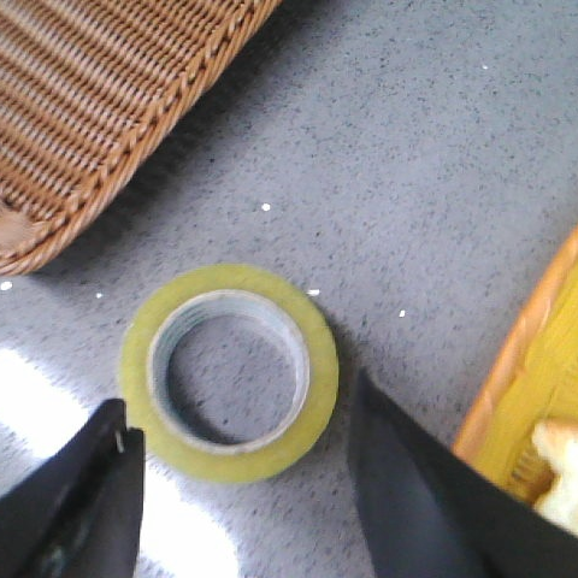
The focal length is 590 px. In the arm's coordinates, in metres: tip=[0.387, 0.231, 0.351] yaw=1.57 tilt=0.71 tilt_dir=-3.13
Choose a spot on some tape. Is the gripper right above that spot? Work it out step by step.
Tape: pixel (217, 289)
Where the gripper would land: (250, 469)
Error right in the picture ≈ -0.015 m
Error up in the picture ≈ 0.088 m
Picture right, in the arm's axes = (cos(yaw), sin(yaw)) = (cos(1.57), sin(1.57)) = (0.001, 1.000)
Picture up, in the arm's axes = (-sin(yaw), cos(yaw)) = (-1.000, 0.001)
Move = error right · picture right + error up · picture up = -0.015 · (0.001, 1.000) + 0.088 · (-1.000, 0.001) = (-0.088, -0.015) m
Target = tip + move = (0.387, 0.231) + (-0.088, -0.015) = (0.299, 0.216) m
Distance to move = √((-0.088)² + (-0.015)²) = 0.089 m
Lined up (within 0.02 m)? 0.089 ≥ 0.02, so no
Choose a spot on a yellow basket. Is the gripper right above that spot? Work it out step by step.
Yellow basket: pixel (556, 367)
Where the gripper would land: (250, 469)
Error right in the picture ≈ 0.161 m
Error up in the picture ≈ 0.049 m
Picture right, in the arm's axes = (cos(yaw), sin(yaw)) = (cos(1.57), sin(1.57)) = (0.001, 1.000)
Picture up, in the arm's axes = (-sin(yaw), cos(yaw)) = (-1.000, 0.001)
Move = error right · picture right + error up · picture up = 0.161 · (0.001, 1.000) + 0.049 · (-1.000, 0.001) = (-0.049, 0.161) m
Target = tip + move = (0.387, 0.231) + (-0.049, 0.161) = (0.338, 0.392) m
Distance to move = √((-0.049)² + 0.161²) = 0.168 m
Lined up (within 0.02 m)? 0.168 ≥ 0.02, so no
